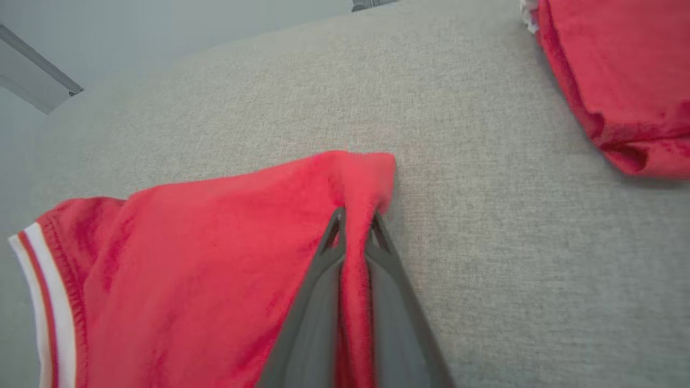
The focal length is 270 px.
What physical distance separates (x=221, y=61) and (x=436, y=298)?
31.2cm

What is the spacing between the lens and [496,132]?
0.145 metres

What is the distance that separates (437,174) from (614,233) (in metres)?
0.079

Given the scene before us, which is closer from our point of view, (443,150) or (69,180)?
(443,150)

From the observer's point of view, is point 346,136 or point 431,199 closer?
point 431,199

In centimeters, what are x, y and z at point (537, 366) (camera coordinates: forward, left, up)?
(9.8, -7.5, -6.7)

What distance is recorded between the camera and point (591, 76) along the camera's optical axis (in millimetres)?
118

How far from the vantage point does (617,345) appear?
92 millimetres

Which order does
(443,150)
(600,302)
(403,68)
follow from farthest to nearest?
1. (403,68)
2. (443,150)
3. (600,302)

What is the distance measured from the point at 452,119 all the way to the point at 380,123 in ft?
0.142

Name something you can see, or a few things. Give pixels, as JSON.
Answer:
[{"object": "red garment", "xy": [215, 253]}]

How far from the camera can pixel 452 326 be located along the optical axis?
112 mm

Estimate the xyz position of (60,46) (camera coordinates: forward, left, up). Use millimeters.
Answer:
(629, 721, 377)

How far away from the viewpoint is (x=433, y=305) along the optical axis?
11.7 cm

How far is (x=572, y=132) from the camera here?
0.437ft

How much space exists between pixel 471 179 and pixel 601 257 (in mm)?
61

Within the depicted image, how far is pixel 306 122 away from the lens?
0.193m

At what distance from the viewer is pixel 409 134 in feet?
0.527
